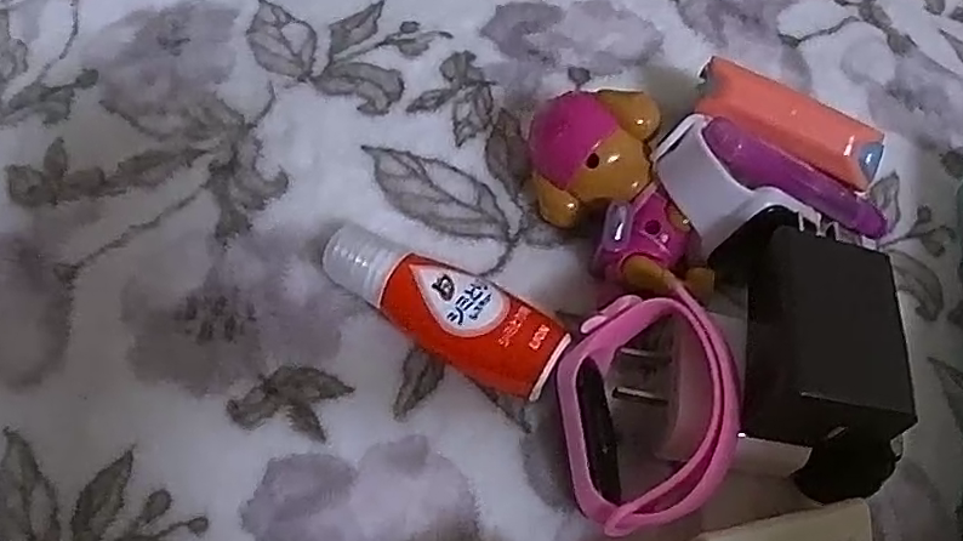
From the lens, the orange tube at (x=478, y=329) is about 20.1 cm away.
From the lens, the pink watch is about 19.6 cm away.
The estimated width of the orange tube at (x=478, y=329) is 2.4 cm.
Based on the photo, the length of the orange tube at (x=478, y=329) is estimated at 7.5 cm.
